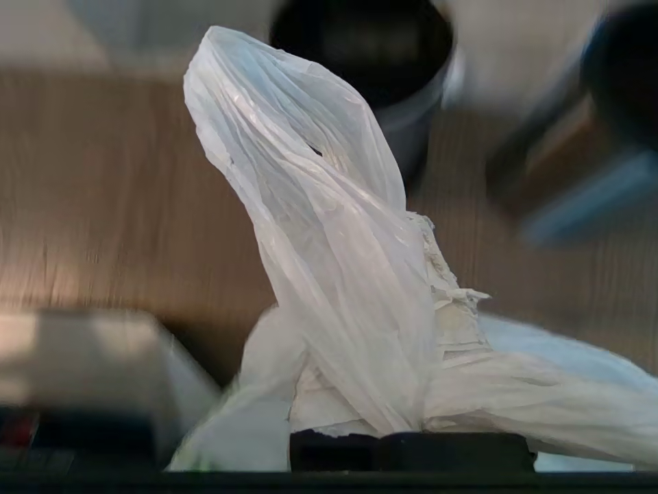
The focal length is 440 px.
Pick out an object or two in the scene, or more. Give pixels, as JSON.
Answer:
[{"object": "trash bag", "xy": [332, 226]}]

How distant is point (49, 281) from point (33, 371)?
26.2 cm

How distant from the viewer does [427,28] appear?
0.502m

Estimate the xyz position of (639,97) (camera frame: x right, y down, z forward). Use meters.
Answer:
(0.399, -0.192, 0.547)

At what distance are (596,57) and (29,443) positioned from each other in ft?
2.475

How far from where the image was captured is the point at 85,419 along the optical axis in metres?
0.508

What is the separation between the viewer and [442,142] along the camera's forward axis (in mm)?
773

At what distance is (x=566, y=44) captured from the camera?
0.801m

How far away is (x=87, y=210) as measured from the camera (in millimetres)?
759

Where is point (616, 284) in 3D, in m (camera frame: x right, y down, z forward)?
(0.483, 0.063, 0.718)

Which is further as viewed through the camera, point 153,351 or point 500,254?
point 500,254

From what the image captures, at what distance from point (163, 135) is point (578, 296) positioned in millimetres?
760

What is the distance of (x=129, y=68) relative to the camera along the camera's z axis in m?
0.811

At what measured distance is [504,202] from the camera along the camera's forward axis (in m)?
0.702

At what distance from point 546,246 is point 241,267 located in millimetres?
514

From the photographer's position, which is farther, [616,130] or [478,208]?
[478,208]

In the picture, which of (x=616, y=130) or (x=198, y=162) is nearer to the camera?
(x=616, y=130)

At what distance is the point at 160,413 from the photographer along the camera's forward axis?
0.506 meters
